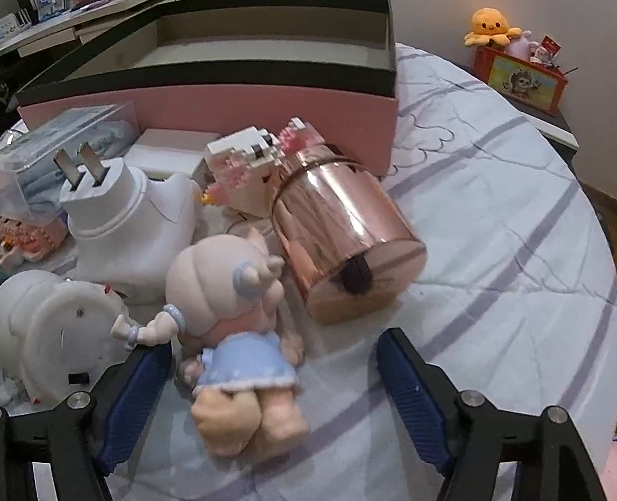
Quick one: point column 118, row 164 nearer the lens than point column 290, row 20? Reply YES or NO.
YES
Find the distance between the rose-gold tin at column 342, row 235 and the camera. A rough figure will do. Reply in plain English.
The rose-gold tin at column 342, row 235 has a depth from the camera of 10 cm.
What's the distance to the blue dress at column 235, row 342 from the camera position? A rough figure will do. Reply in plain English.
Seen from the camera, the blue dress at column 235, row 342 lies at a depth of 9 cm.
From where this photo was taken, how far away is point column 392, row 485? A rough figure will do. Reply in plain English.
Point column 392, row 485 sits 8 cm from the camera.
